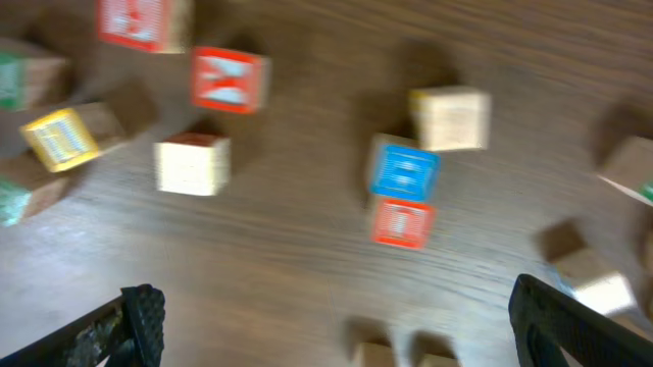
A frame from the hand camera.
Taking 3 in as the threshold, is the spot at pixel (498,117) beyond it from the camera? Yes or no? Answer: Yes.
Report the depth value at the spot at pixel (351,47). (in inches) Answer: 7.7
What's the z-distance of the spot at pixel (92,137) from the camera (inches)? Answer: 7.6
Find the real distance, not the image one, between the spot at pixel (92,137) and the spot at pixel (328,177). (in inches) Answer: 5.7
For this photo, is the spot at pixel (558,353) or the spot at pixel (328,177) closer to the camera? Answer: spot at pixel (558,353)
